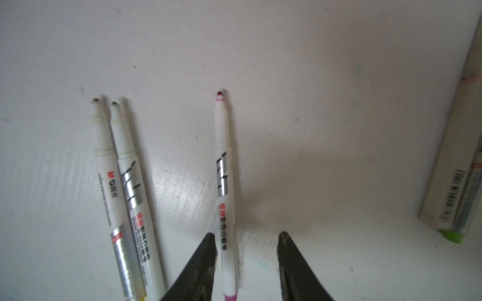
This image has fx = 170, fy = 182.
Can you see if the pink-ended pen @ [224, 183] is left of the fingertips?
yes
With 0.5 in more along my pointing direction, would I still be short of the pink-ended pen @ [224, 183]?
yes
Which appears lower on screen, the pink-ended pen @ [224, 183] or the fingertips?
the fingertips
